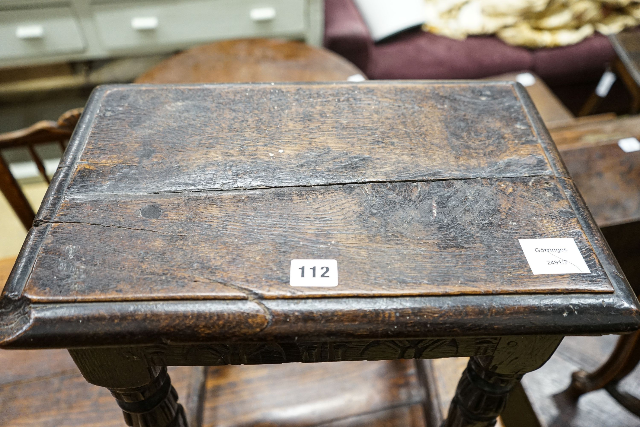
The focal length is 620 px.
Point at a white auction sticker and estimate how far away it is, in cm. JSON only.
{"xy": [553, 256], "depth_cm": 45.6}
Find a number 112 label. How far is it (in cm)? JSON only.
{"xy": [313, 272], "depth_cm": 44.6}
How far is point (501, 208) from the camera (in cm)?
48.7
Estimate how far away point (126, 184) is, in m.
0.49
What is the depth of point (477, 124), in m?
0.55
